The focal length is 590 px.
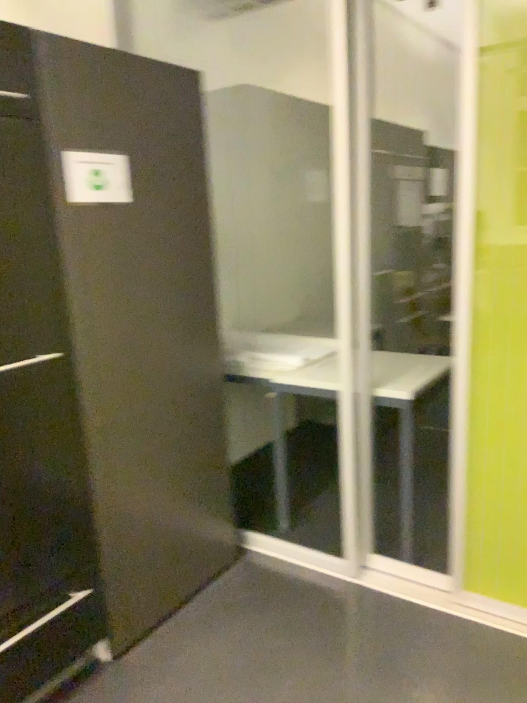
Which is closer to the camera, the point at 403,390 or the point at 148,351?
the point at 148,351

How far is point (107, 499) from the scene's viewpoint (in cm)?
179

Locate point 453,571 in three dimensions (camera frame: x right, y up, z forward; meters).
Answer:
(0.68, -0.81, 2.11)

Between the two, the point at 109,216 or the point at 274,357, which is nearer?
the point at 109,216

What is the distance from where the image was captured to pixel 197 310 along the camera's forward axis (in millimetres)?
2119

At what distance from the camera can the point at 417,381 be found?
2.29m

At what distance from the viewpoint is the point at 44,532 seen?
5.61 feet

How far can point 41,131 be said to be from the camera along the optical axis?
1.54 meters

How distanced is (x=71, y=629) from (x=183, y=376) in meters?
0.87

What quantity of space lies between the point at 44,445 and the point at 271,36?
2424mm

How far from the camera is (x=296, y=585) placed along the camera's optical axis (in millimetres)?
2250

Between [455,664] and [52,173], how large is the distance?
73.4 inches

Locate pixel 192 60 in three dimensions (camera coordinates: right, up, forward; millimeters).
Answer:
(-325, 1313, 2729)

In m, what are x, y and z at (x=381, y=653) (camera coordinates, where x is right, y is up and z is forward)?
(0.38, -0.99, 1.88)

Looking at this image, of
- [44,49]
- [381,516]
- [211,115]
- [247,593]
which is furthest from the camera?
[211,115]

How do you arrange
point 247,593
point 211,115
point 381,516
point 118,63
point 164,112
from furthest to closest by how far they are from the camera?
point 211,115, point 381,516, point 247,593, point 164,112, point 118,63

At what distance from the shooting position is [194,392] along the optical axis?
2.17 metres

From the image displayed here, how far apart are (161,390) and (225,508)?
0.71m

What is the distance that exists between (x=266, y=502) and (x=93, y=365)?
4.75ft

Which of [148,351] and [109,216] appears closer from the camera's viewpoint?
[109,216]

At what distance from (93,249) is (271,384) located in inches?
41.2

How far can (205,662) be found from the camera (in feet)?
6.16

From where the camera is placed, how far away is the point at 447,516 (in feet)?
6.92
